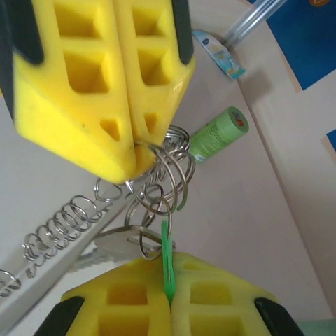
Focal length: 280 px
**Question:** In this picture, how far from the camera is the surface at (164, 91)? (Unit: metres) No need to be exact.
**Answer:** 0.08 m

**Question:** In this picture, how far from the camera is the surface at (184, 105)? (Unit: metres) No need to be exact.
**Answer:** 0.55 m

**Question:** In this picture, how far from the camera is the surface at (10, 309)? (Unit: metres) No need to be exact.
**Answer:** 0.23 m

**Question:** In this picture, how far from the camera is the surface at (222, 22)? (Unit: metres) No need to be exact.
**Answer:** 0.77 m

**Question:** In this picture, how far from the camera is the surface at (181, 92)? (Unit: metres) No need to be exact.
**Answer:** 0.09 m

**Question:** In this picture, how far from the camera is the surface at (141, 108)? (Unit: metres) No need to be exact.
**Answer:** 0.08 m

